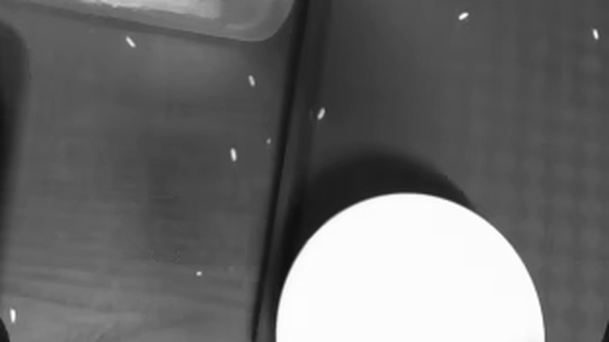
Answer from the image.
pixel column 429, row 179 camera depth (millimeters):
342
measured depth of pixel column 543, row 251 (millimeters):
344
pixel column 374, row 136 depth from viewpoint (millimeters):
342
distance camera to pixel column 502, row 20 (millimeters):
370
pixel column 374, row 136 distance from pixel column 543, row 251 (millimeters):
110
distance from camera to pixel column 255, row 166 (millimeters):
331
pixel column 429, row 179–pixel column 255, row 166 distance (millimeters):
93
